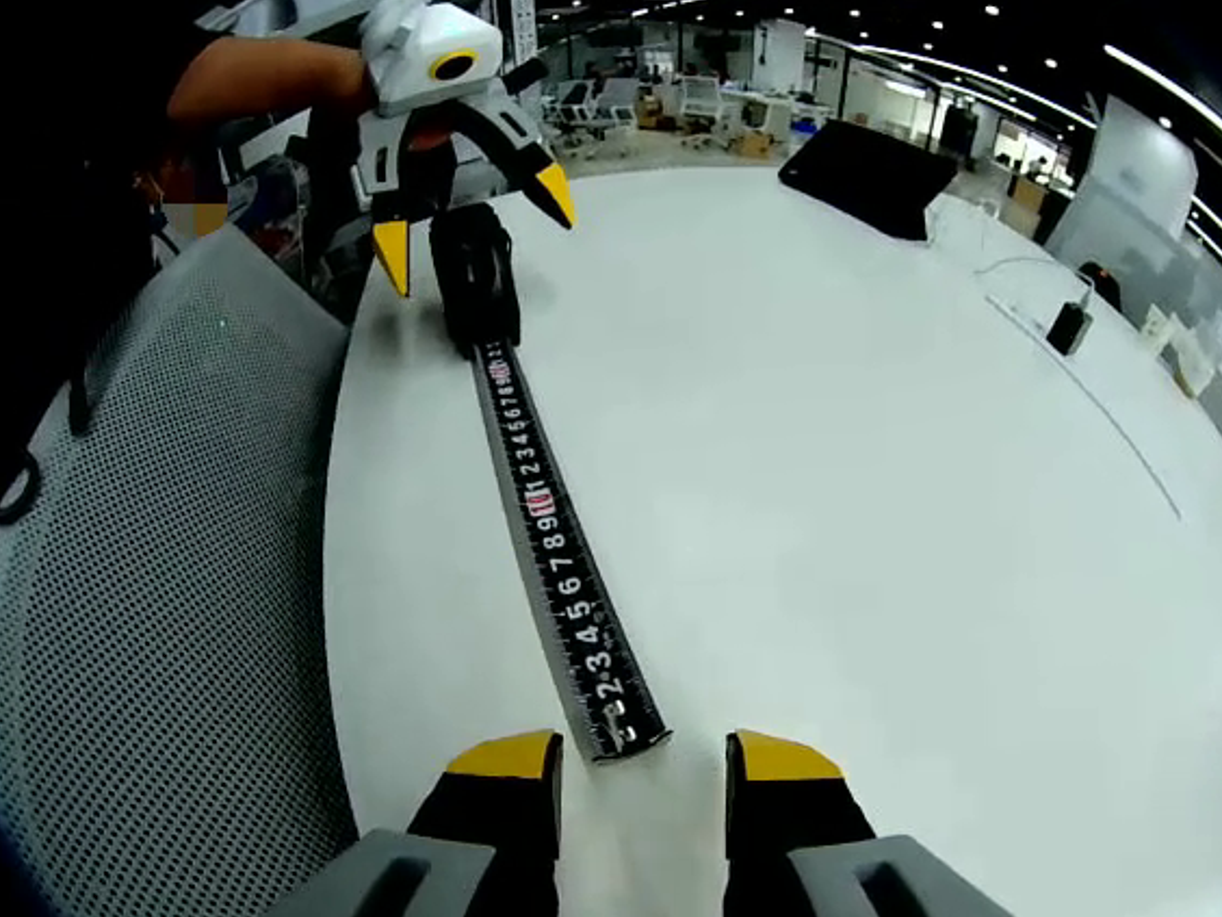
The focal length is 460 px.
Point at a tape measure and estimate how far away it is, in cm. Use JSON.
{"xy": [612, 709], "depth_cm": 13.0}
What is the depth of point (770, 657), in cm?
15.1
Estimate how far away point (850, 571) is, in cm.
17.0
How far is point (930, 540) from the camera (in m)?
0.178
